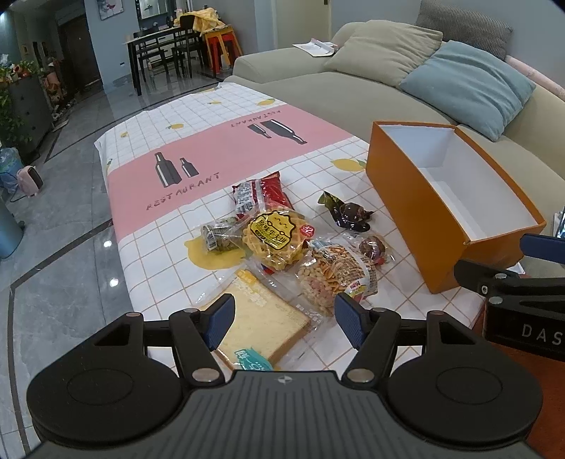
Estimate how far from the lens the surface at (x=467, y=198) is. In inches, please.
Depth: 17.1 in.
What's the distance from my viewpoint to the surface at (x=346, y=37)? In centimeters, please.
Close to 109.7 cm.
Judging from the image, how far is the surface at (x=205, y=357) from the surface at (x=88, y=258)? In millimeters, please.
My estimate is 1141 mm.
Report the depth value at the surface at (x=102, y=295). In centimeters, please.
77.1 cm or so.
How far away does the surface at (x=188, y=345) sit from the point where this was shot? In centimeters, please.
The depth is 7.3 cm.
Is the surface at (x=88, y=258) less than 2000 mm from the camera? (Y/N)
Y
